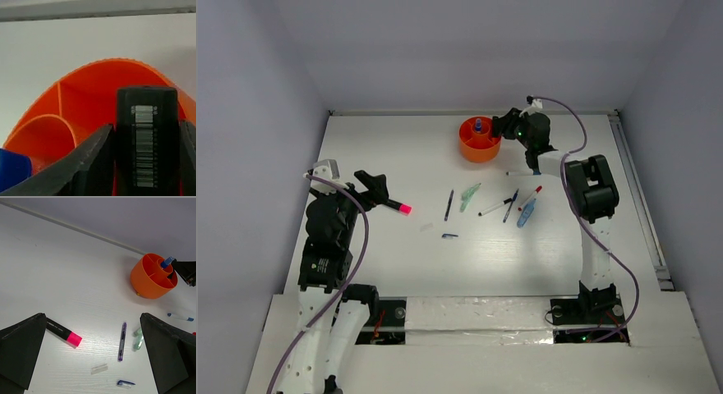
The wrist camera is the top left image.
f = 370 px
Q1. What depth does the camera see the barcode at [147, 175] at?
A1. 13.5 cm

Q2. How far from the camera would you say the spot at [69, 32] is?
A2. 46.0 cm

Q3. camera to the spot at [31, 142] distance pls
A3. 20.4 cm

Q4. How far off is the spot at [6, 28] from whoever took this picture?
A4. 58.7 cm

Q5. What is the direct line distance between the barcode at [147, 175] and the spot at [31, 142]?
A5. 8.7 cm

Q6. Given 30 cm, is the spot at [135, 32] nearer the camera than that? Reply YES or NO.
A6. NO

